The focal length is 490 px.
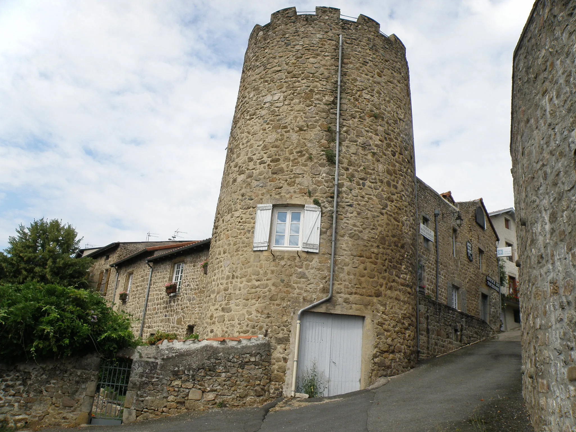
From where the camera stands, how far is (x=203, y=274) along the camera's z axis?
15.0m

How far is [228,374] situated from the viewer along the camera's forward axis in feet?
28.3

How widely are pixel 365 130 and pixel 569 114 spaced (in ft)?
21.5

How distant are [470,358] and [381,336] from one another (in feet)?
12.6

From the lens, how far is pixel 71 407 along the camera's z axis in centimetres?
835

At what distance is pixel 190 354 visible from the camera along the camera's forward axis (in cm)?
868

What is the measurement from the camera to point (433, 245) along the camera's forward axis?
52.7 feet

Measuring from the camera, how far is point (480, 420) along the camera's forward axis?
637 cm

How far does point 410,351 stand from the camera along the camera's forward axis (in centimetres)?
1059

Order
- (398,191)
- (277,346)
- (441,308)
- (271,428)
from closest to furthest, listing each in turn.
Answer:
(271,428)
(277,346)
(398,191)
(441,308)

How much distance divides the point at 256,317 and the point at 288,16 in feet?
24.3

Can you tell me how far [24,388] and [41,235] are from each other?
20062mm

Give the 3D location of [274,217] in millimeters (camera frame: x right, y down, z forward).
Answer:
(-278, 29, 10305)

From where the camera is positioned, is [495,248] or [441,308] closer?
[441,308]

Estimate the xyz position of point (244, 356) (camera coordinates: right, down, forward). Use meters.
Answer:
(-0.79, 2.57, 8.86)

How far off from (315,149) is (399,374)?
200 inches

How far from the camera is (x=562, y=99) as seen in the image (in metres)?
4.84

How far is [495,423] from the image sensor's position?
623 cm

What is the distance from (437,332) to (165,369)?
26.7ft

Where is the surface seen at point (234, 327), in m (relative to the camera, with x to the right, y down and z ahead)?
(-1.07, 2.23, 9.73)

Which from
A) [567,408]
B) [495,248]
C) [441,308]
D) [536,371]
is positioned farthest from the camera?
[495,248]

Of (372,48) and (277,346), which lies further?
(372,48)

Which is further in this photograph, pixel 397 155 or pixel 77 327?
pixel 397 155
